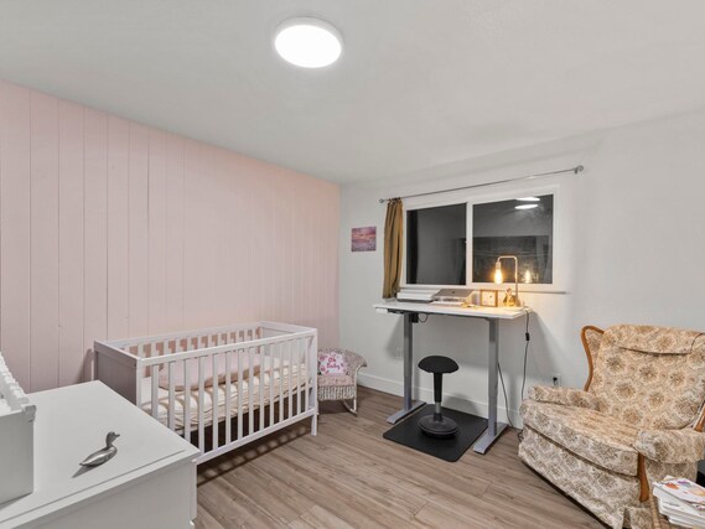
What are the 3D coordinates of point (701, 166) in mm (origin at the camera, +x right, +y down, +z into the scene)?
(2193, -615, 2327)

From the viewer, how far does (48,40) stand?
59.7 inches

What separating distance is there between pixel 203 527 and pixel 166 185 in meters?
2.17

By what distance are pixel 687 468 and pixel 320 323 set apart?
290 cm

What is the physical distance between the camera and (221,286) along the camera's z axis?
9.56 feet

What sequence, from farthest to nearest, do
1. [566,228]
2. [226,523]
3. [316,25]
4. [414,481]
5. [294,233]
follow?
[294,233] > [566,228] > [414,481] > [226,523] > [316,25]

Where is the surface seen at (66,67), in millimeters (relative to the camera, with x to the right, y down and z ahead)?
(-1461, -1003, 1722)

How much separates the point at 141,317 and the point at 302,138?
1.76m

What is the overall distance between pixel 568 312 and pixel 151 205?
3.23 meters

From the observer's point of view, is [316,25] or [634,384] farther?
[634,384]

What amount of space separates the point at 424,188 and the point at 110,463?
10.5 ft

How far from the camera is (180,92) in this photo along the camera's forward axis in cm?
196

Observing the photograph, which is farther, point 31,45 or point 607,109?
point 607,109

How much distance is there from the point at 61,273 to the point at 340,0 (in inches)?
84.0

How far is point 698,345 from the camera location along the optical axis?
206 cm

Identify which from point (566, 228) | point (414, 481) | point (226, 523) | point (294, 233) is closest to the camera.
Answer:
point (226, 523)

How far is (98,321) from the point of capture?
7.22ft

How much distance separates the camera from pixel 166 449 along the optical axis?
40.3 inches

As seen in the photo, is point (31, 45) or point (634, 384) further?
point (634, 384)

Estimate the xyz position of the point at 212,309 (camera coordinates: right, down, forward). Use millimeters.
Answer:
(-1163, 370, 2854)

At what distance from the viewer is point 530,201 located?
3.01 m

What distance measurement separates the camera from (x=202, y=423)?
2.00m

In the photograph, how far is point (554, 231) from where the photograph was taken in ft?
9.45
